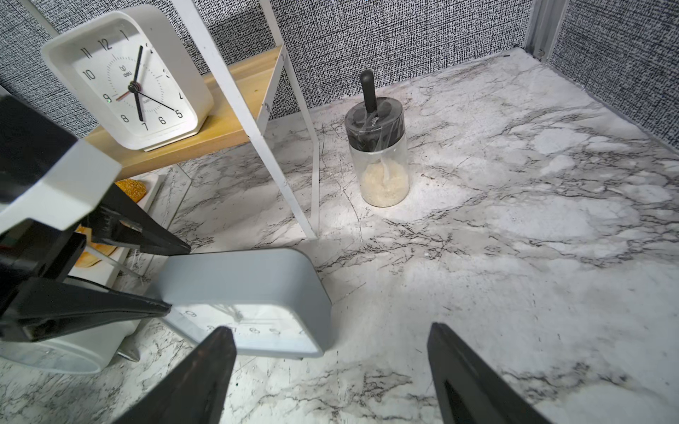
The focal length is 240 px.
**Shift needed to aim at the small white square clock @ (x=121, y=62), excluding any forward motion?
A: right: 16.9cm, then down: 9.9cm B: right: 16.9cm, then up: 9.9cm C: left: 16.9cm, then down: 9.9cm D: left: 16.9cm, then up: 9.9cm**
D

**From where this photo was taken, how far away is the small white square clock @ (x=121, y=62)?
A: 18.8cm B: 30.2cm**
A

